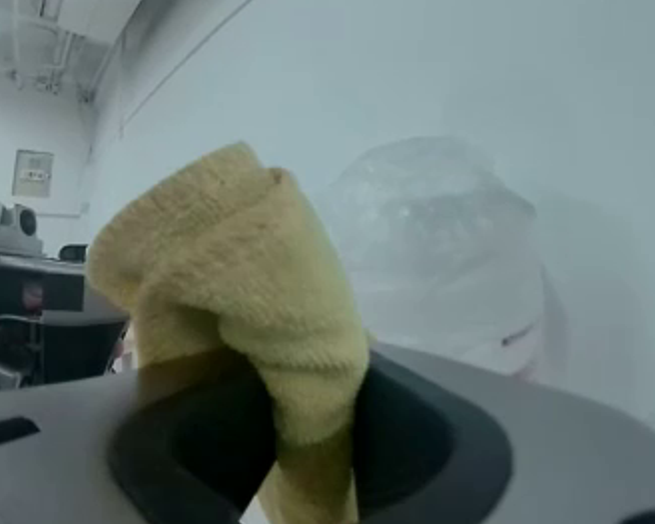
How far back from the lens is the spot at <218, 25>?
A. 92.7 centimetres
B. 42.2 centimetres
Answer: A. 92.7 centimetres
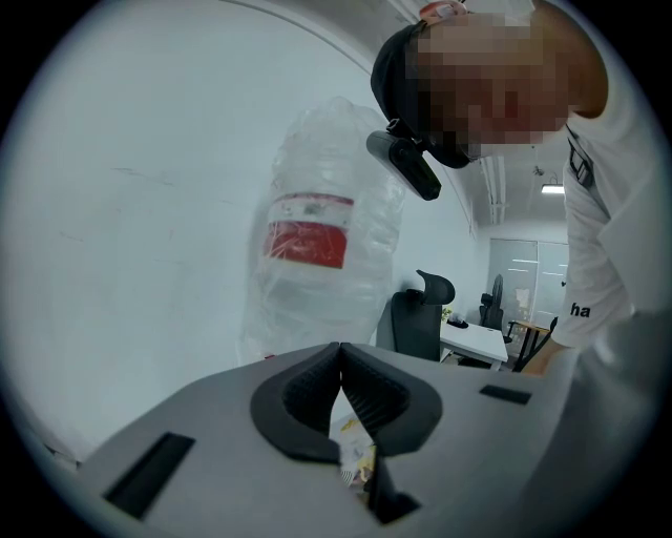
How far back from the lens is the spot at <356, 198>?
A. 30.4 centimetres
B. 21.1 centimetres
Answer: B. 21.1 centimetres
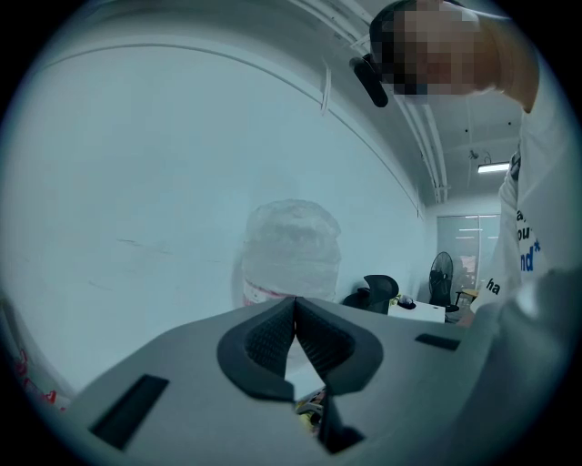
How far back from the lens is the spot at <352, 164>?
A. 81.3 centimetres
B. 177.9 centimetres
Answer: A. 81.3 centimetres
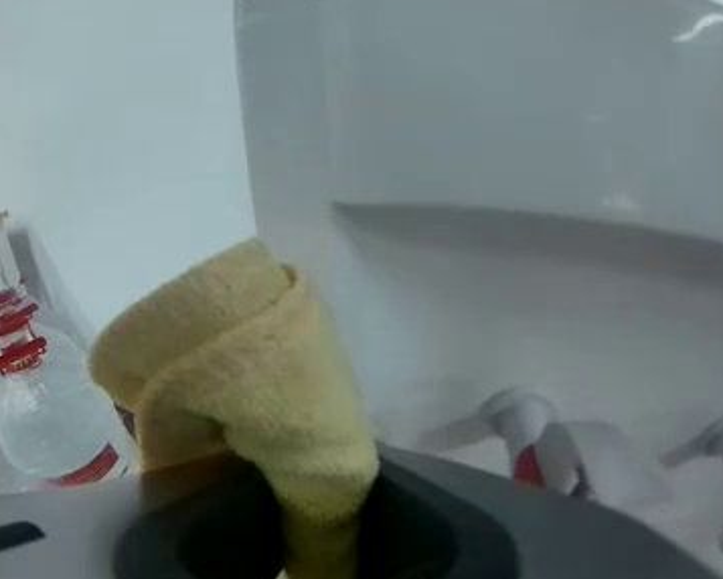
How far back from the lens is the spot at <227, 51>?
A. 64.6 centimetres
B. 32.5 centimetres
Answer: B. 32.5 centimetres
